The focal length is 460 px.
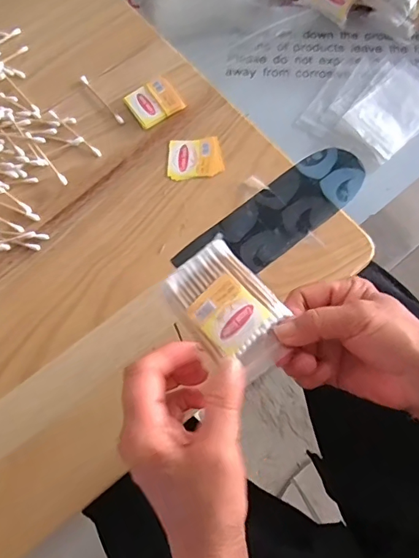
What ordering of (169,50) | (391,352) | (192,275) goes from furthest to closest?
1. (169,50)
2. (192,275)
3. (391,352)

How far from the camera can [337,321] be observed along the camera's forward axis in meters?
0.281

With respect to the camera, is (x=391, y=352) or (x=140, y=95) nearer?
(x=391, y=352)

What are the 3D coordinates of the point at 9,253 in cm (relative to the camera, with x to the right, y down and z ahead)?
(-17.6, -2.3, 41.8)

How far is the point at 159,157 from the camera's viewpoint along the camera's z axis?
0.435m

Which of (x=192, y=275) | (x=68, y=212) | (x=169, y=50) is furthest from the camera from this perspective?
(x=169, y=50)

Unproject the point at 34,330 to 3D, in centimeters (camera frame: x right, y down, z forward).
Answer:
(-14.6, 4.3, 39.7)

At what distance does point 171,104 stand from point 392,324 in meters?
0.301

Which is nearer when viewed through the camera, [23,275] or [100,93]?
[23,275]

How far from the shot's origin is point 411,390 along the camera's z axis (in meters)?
0.275

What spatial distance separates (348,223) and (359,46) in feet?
0.833

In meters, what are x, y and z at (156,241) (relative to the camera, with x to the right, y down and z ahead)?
(-0.046, -0.034, 0.407)

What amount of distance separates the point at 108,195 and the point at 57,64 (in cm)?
16.5

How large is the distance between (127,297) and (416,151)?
1.095 feet

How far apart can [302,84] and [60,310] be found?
35.5 centimetres

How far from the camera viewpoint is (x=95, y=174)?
1.431 feet

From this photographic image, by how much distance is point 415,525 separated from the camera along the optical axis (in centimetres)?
30.7

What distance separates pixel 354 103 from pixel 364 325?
1.016 ft

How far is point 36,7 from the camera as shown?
1.645 ft

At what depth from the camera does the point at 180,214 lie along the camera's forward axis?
16.33 inches

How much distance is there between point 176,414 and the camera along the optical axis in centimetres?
32.0

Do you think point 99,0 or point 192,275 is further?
point 99,0

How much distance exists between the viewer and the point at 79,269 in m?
0.409
